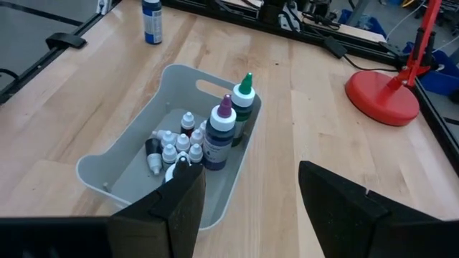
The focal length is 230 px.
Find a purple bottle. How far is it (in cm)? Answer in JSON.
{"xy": [220, 129], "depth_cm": 25.3}
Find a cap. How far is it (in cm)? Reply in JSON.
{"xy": [187, 118], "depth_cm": 30.5}
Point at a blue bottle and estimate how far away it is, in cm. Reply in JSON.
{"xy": [152, 11], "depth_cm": 41.1}
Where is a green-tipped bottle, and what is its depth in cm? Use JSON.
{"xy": [242, 96], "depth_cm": 26.8}
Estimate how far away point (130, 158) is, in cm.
28.9
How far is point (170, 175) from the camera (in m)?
0.190
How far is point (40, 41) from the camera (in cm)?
175.3
